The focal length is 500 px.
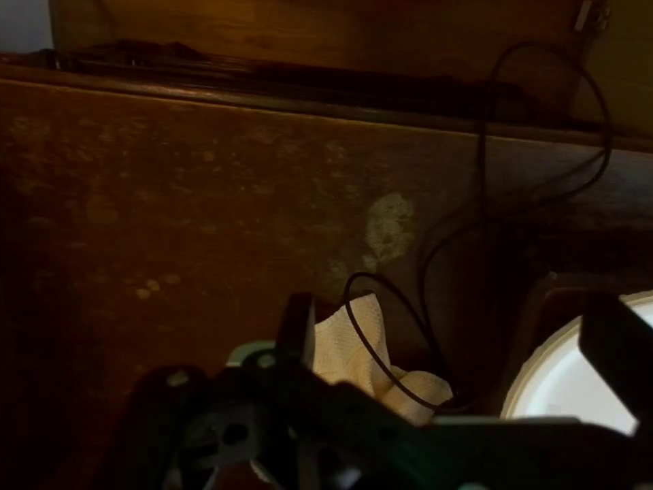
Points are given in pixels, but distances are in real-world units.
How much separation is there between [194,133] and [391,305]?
0.279m

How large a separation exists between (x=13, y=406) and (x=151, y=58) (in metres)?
0.737

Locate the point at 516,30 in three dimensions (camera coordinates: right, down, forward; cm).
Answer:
(48.7, -55.0, 125.4)

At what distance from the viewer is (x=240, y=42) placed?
4.394ft

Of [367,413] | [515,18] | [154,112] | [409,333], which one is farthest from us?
[515,18]

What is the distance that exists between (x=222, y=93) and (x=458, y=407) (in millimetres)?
431

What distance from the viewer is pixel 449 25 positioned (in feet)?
4.171

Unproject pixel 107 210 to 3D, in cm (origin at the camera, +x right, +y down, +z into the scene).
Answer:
(-23.0, -3.6, 54.2)

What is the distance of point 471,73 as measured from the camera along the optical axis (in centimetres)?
131.8

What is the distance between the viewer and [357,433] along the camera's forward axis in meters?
0.084

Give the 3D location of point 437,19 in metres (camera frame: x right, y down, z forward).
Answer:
(0.284, -0.579, 1.269)

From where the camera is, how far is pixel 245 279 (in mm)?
564

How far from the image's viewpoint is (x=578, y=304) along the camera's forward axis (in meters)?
0.398

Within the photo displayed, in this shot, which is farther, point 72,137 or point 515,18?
point 515,18

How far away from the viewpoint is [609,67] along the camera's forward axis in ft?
3.461

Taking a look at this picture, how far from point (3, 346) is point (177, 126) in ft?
1.089

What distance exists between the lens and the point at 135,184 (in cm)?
52.8

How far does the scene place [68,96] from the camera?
0.496 meters

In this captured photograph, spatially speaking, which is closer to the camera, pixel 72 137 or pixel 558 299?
pixel 558 299

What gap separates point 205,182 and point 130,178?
7.6 cm

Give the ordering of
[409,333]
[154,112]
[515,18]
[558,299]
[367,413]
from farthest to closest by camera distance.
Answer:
[515,18]
[409,333]
[154,112]
[558,299]
[367,413]

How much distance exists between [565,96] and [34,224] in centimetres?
118.2

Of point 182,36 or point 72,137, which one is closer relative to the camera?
point 72,137
